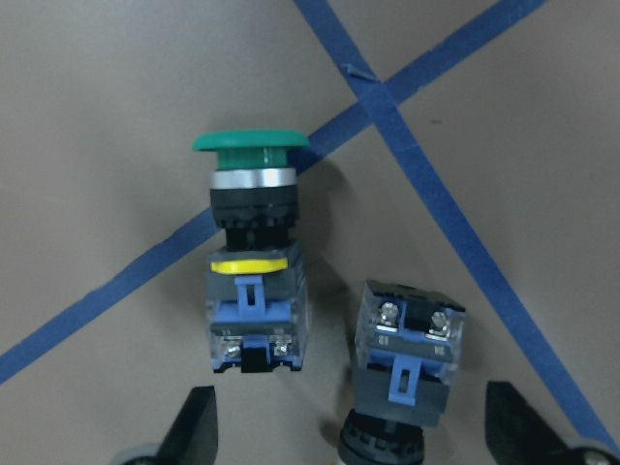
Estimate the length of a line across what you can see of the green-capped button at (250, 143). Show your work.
True size ~ 1.2 cm
Endpoints: (250, 129), (252, 167)
Size in pixels = sqrt((252 - 250)**2 + (167 - 129)**2) = 38 px
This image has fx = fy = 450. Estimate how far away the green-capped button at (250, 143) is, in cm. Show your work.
Distance = focal length * true size / size in pixels = 450 * 1.2 / 38 = 14.2 cm
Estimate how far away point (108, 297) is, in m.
0.18
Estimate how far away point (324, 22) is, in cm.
16.3
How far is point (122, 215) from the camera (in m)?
0.18
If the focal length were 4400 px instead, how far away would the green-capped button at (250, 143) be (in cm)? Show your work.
Distance = focal length * true size / size in pixels = 4400 * 1.2 / 38 = 138.9 cm
